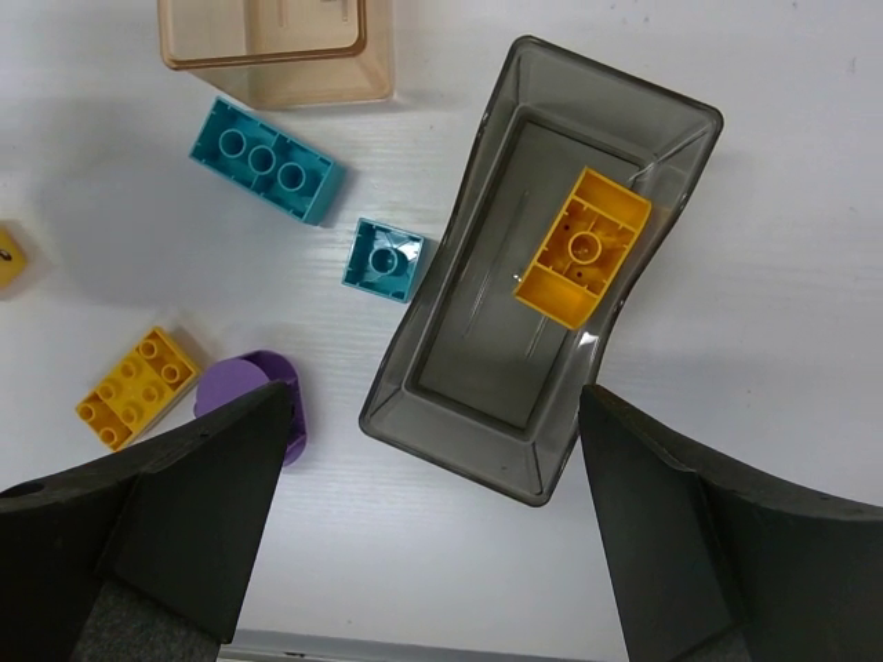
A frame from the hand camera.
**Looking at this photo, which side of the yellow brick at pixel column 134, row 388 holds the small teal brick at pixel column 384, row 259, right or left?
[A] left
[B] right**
B

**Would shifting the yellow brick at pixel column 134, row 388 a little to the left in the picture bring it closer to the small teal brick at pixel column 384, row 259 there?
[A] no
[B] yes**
A

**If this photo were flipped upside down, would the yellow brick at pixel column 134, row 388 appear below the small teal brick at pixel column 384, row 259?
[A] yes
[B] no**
B

